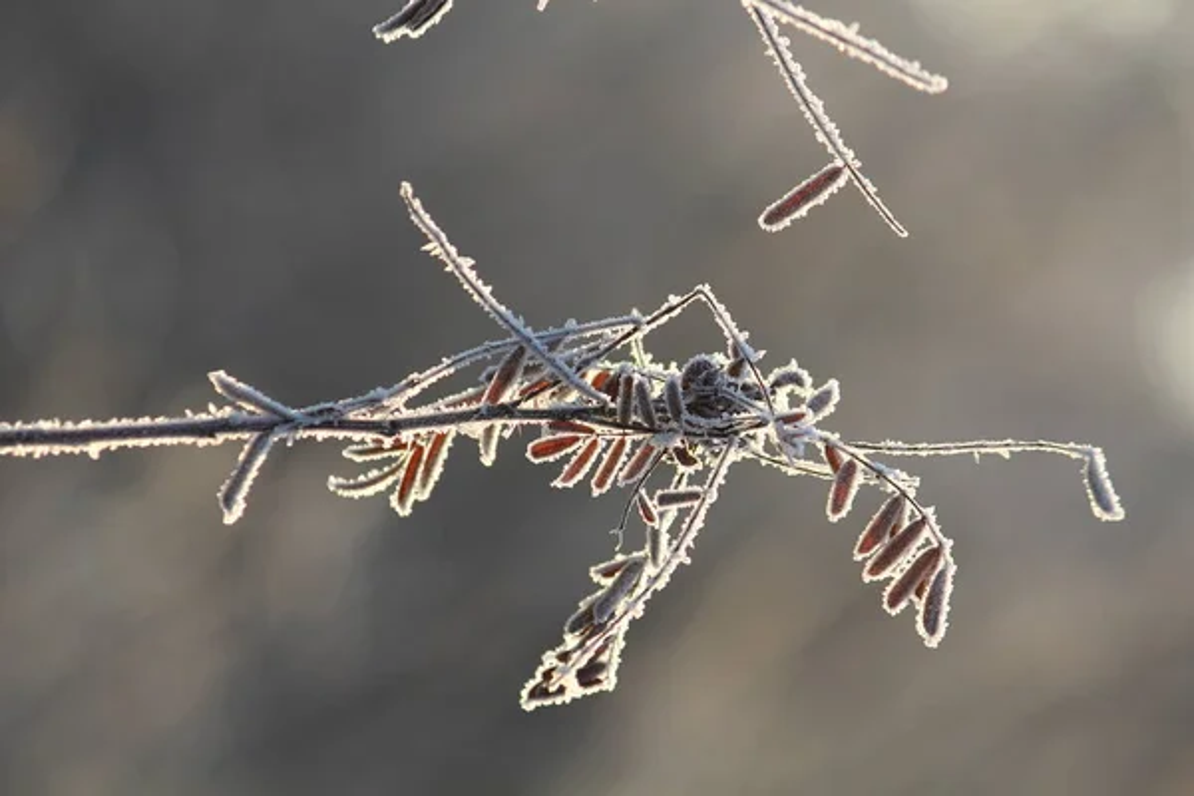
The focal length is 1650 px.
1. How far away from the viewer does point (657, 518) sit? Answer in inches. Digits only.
10.7
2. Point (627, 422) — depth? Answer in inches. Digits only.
10.1
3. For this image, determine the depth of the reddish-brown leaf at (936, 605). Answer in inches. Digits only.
10.7
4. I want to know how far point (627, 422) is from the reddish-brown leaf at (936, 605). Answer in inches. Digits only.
2.4
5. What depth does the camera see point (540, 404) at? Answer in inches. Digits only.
10.3
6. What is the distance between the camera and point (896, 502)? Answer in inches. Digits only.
10.7
